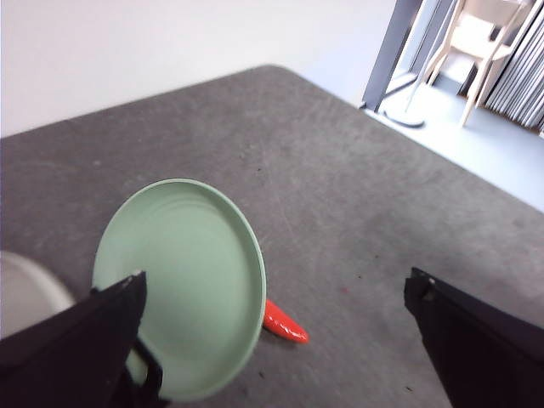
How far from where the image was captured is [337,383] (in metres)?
0.42

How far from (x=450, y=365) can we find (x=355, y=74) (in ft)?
4.90

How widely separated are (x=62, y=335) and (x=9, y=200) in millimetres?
520

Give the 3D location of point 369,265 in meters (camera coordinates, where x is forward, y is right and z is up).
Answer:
(0.548, 0.129, -0.087)

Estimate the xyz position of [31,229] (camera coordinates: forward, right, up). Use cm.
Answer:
(48.4, -30.7, -3.1)

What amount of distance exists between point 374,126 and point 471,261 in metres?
0.37

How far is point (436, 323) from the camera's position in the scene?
11.3cm

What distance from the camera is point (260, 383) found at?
1.330 feet

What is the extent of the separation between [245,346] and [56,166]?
41.6 centimetres

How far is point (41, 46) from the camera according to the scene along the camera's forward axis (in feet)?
1.82

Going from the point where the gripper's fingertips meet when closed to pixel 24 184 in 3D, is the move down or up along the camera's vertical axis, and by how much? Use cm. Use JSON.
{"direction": "up", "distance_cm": 5.4}

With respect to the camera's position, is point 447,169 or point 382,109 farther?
point 382,109

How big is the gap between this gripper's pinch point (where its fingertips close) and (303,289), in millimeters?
377

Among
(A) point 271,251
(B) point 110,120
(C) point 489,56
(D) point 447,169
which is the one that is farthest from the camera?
(C) point 489,56

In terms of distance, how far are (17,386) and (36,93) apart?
639mm

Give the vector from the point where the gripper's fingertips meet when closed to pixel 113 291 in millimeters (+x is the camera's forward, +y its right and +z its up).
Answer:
(-22, -47, 2)

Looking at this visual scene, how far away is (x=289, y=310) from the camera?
47.3cm

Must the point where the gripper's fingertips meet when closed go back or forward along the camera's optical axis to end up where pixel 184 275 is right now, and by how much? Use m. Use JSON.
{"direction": "forward", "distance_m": 0.255}

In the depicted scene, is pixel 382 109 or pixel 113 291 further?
pixel 382 109

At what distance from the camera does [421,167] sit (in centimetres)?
75.9

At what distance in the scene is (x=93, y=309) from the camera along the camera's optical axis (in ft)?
0.33

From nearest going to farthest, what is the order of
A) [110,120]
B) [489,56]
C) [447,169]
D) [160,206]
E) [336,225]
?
[160,206]
[336,225]
[110,120]
[447,169]
[489,56]

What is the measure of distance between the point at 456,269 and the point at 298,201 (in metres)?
0.26

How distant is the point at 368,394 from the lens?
416 millimetres

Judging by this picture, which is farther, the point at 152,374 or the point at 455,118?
the point at 455,118

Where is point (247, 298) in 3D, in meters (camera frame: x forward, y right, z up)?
(0.356, -0.028, -0.087)

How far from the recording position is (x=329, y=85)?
1.34 metres
